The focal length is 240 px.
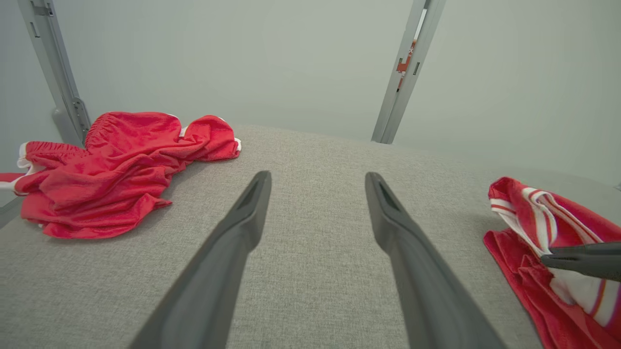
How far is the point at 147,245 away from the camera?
0.688 ft

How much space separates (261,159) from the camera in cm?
34.6

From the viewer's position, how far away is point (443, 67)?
2.199ft

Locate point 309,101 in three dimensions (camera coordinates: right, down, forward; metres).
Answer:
(-0.002, -0.208, 0.735)

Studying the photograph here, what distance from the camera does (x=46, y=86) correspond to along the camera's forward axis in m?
0.59

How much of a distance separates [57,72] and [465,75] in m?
1.19

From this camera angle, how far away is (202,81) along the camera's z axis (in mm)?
714

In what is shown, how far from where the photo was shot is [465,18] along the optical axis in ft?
1.98

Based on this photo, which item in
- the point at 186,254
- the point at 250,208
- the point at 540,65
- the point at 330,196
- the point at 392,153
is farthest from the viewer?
the point at 540,65

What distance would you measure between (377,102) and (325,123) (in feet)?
0.56

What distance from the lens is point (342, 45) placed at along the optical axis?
651 millimetres

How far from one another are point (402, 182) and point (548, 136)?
0.79 meters

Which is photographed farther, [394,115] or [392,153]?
[394,115]

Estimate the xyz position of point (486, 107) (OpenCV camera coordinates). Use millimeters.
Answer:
(547, -189, 724)

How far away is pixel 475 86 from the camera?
2.274ft

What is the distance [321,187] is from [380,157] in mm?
154

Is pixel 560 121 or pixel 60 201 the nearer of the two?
pixel 60 201

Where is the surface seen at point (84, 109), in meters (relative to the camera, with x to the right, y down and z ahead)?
(-0.757, -0.198, 0.768)

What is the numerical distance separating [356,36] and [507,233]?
58.2cm

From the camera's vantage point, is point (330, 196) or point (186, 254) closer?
point (186, 254)

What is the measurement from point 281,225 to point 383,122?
61.9 centimetres

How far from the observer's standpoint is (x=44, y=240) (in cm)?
20.1

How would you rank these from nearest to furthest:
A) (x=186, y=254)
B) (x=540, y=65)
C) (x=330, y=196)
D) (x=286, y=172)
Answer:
(x=186, y=254), (x=330, y=196), (x=286, y=172), (x=540, y=65)
